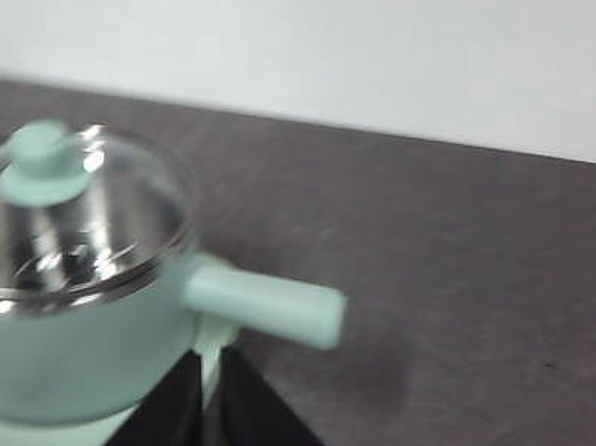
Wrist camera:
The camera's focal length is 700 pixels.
please estimate depth for the pot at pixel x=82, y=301
A rough figure will do. Answer: The depth is 32 centimeters.
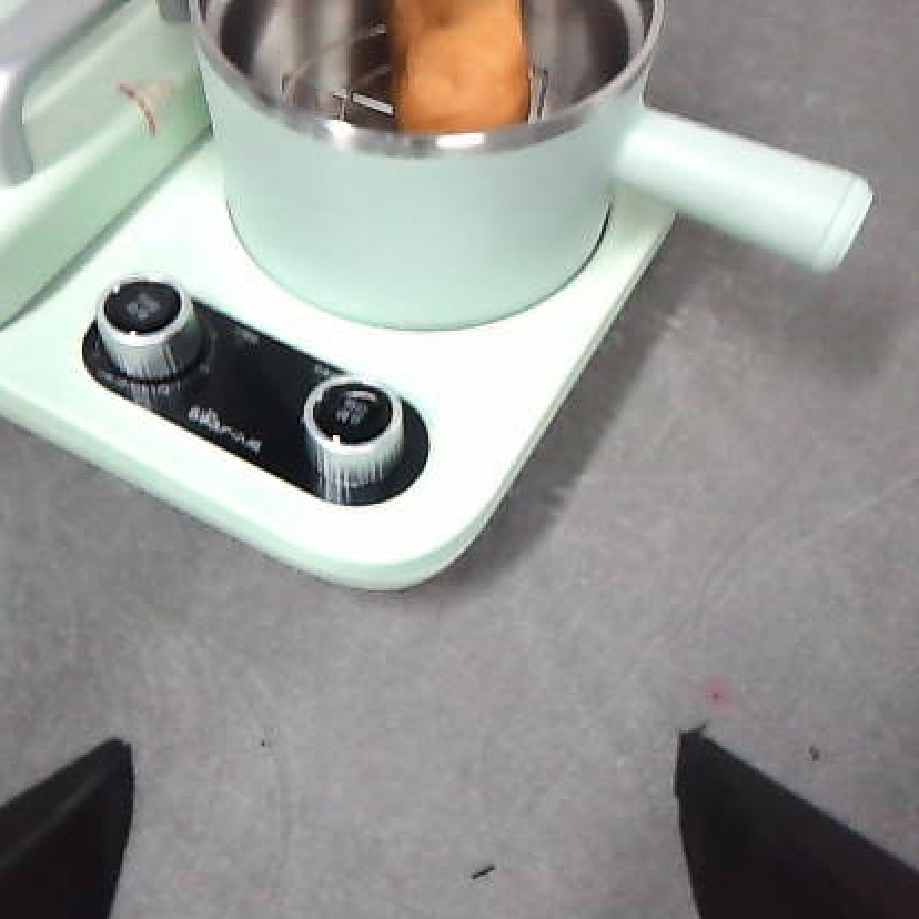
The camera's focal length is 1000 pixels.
please estimate depth for the orange-brown potato
A rough figure will do. Answer: The depth is 33 centimeters.
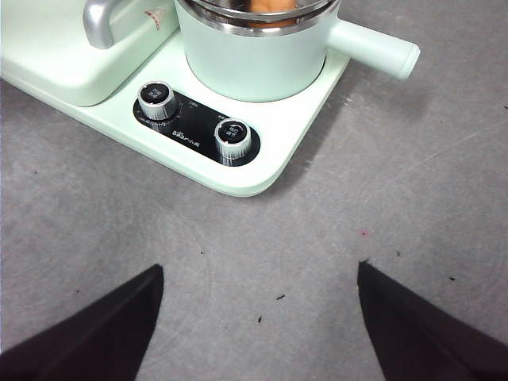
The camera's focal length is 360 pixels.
please estimate depth for the pot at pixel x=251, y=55
A rough figure will do. Answer: The depth is 31 centimeters.
